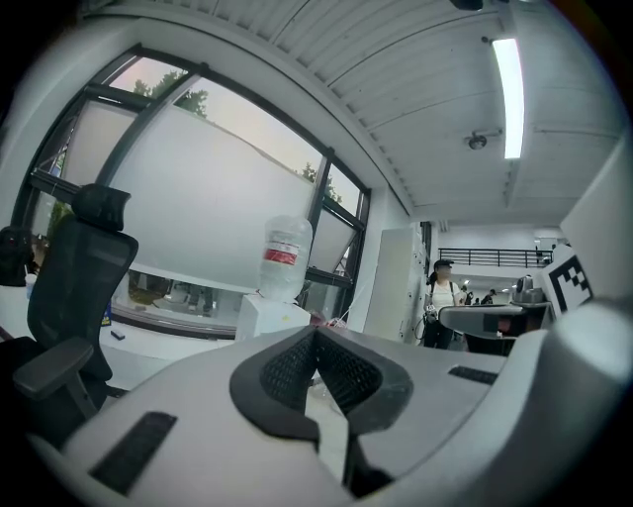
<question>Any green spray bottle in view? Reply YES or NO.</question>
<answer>NO</answer>
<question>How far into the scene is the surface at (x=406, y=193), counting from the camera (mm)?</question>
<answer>I'd say 2281 mm.</answer>
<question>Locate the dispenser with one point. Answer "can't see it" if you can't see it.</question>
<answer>(x=264, y=320)</answer>
